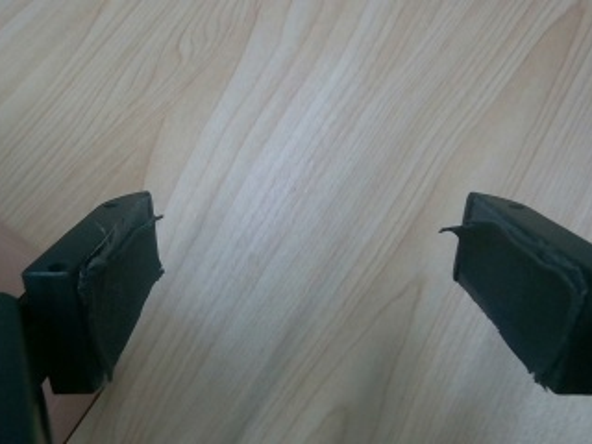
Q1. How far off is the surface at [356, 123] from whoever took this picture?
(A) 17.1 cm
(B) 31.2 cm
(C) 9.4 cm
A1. A

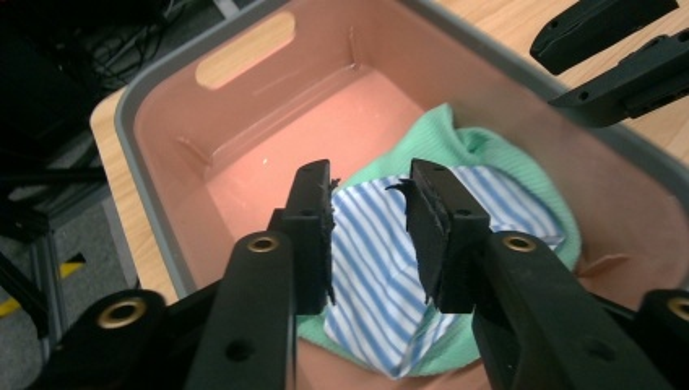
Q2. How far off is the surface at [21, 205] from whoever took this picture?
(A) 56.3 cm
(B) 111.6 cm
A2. B

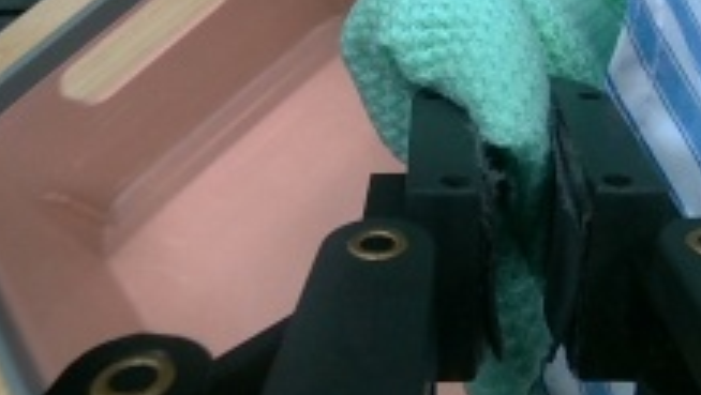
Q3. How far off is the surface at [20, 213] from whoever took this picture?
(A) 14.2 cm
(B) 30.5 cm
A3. B

